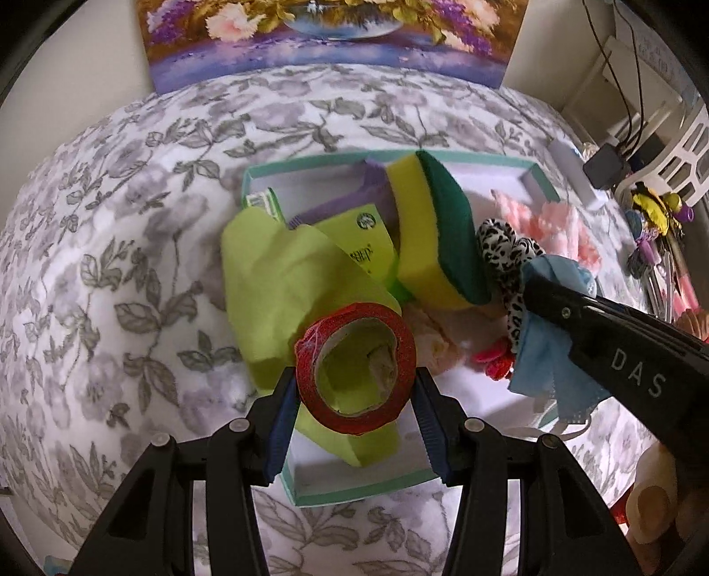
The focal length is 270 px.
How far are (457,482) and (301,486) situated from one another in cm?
12.6

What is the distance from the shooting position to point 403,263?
0.461ft

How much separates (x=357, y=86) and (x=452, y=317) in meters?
0.315

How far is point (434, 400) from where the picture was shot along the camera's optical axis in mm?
90

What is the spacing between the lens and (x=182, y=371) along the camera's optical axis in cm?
16.3

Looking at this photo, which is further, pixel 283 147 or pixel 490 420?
pixel 283 147

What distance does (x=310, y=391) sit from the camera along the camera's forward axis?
0.353 feet

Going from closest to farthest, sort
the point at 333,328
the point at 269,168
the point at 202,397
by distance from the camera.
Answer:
1. the point at 333,328
2. the point at 202,397
3. the point at 269,168

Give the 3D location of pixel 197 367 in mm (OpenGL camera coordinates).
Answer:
(-110, -45, -165)

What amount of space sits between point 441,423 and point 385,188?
152 millimetres

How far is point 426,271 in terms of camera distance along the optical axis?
12.9cm

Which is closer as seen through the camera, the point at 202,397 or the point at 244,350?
the point at 244,350

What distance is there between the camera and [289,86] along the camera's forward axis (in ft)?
0.870

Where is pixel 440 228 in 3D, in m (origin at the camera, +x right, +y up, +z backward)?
(0.046, 0.040, -0.134)

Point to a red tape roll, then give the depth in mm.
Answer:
[355,381], 135 mm

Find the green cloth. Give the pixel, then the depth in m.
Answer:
(284, 293), 0.118 m

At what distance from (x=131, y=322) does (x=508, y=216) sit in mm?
318

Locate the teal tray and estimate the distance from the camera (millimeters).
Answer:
(337, 496), 129 millimeters

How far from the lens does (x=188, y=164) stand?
0.710 feet

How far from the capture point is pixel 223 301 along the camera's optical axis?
181mm
